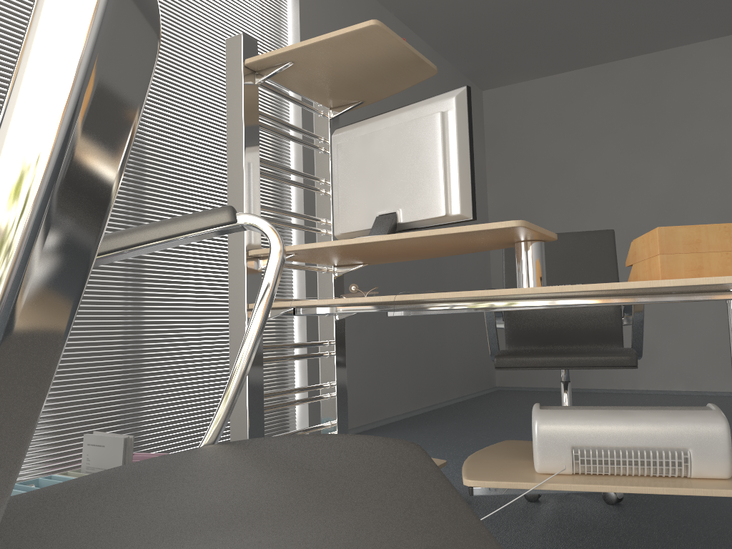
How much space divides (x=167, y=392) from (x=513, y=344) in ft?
5.01

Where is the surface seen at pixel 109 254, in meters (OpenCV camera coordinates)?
(-0.27, -0.02, 0.66)

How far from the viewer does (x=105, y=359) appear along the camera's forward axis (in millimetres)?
2517

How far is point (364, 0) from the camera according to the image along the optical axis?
4410 millimetres

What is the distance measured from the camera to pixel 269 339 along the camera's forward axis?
3.39 metres

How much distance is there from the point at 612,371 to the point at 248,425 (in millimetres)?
4578

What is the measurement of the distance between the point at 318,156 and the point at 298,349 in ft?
5.00

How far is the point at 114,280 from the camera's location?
2.58 metres

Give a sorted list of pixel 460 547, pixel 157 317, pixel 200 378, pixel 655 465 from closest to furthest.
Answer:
1. pixel 460 547
2. pixel 655 465
3. pixel 157 317
4. pixel 200 378

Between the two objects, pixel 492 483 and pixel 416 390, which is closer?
pixel 492 483

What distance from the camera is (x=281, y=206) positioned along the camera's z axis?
3.56 m

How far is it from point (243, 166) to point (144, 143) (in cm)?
106

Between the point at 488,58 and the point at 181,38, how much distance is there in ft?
11.1

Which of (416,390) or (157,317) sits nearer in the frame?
(157,317)

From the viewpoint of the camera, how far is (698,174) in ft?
17.6

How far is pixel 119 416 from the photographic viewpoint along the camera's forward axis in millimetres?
2557

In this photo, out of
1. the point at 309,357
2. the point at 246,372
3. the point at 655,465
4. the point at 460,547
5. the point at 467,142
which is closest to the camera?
the point at 460,547

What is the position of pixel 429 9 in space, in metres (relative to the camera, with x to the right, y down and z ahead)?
(0.48, -1.97, 4.73)

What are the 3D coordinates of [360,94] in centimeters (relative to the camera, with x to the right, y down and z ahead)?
(-2, -63, 220)

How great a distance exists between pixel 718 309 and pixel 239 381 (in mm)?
5515

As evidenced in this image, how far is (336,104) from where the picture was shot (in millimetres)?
2300

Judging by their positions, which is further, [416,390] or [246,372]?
[416,390]

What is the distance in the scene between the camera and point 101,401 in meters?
2.49
